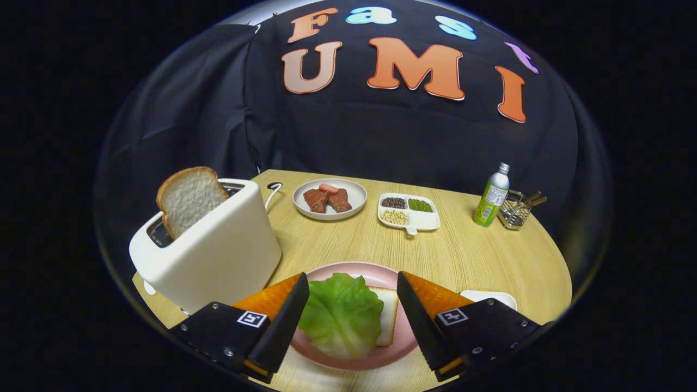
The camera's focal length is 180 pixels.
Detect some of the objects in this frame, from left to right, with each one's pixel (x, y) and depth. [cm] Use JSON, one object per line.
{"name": "brown meat piece", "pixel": [317, 199], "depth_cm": 46.0}
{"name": "brown meat piece", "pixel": [338, 201], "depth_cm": 47.7}
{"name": "white round plate", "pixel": [357, 194], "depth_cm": 52.9}
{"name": "white bread slice", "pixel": [389, 297], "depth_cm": 21.7}
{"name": "white divided dish", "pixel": [417, 221], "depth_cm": 41.8}
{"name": "green bottle", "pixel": [497, 185], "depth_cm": 34.1}

